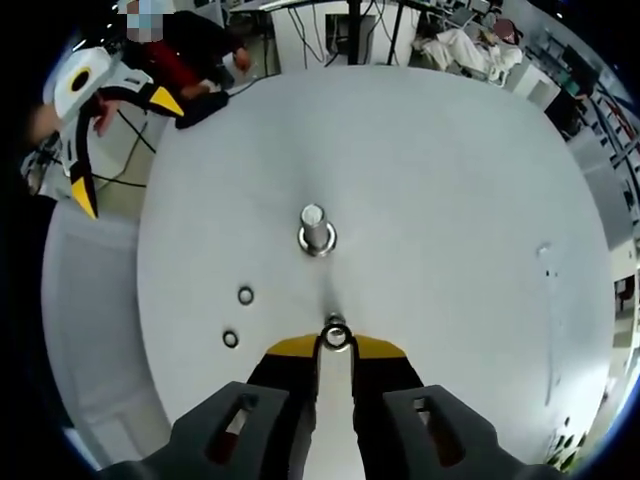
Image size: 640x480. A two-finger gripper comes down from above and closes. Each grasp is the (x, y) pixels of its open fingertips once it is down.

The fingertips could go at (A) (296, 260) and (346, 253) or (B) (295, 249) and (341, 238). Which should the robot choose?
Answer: B

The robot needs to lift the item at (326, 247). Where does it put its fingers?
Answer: [[291, 236], [339, 226]]

